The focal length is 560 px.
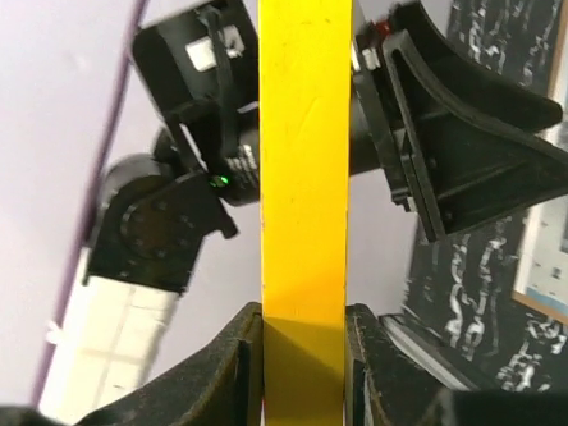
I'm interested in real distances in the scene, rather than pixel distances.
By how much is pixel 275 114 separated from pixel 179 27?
0.196 meters

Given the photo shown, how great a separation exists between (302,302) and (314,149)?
0.035 meters

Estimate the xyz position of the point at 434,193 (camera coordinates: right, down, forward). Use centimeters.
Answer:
(7.3, -0.9, 26.4)

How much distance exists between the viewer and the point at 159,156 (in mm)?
332

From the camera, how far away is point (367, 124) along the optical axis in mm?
295

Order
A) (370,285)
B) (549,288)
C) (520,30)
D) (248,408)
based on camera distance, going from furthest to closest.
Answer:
1. (370,285)
2. (520,30)
3. (549,288)
4. (248,408)

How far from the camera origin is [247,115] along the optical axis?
1.067 feet

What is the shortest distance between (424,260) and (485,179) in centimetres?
45.7

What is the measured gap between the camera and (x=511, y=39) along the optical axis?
0.561 m

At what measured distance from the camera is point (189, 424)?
6.7cm

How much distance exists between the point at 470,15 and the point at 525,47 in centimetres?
10.6

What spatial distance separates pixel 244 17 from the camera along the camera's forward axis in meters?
0.302

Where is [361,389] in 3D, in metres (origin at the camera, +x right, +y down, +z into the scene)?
(0.013, 0.029, 0.090)

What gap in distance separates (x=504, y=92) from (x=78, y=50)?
1.467 ft

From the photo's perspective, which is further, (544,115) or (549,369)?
(549,369)

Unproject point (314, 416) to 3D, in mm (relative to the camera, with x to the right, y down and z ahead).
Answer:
(7, 49, 131)

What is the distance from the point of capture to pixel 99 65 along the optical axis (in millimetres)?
613

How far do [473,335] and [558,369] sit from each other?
0.420ft

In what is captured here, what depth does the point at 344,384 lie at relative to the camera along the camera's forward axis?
0.422 ft

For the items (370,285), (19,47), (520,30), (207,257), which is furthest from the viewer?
(370,285)

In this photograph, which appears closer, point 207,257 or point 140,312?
point 140,312

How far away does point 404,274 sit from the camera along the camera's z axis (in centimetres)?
75.6

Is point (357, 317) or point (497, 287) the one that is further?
point (497, 287)
